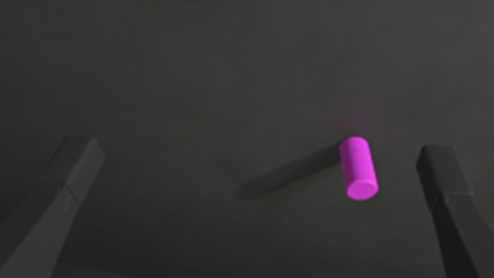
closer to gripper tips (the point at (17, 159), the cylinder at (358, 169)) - the cylinder at (358, 169)
